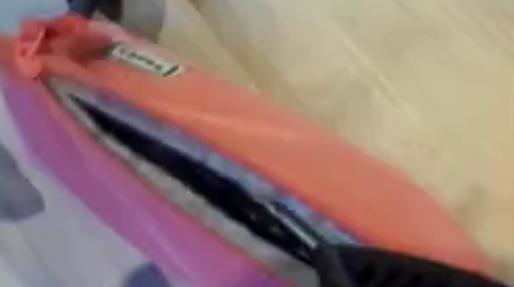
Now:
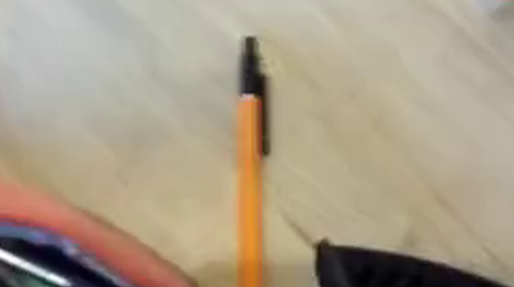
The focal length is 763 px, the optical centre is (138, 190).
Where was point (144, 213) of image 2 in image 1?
[399, 123]
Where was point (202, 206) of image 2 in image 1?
[474, 119]
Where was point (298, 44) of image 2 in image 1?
out of view
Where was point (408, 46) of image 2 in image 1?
out of view
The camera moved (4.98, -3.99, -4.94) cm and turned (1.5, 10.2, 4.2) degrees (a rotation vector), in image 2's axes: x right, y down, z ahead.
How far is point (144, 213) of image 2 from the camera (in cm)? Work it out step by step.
In image 1: (399, 123)
Lens distortion: small
Without the rotation = (399, 123) rotated by (-1.5, -10.2, -4.2) degrees = (250, 132)
Disparity in x = 250 - 144 = 106 px
Pixels from centre = 250 - 138 = 112 px
Depth = (focal length × move right - pixels from centre × move ahead) / disparity = (763 × 4.98 - 112 × (-4.94)) / 106 = (3799.74 - (-553.28)) / 106 = 4353.02 / 106 = 41.1 cm
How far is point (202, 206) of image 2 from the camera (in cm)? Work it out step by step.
In image 1: (474, 119)
Lens distortion: small
Without the rotation = (474, 119) rotated by (-1.5, -10.2, -4.2) degrees = (317, 125)
Disparity in x = 317 - 202 = 115 px
Pixels from centre = 317 - 138 = 179 px
Depth = (focal length × move right - pixels from centre × move ahead) / disparity = (763 × 4.98 - 179 × (-4.94)) / 115 = (3799.74 - (-884.26)) / 115 = 4684 / 115 = 40.7 cm
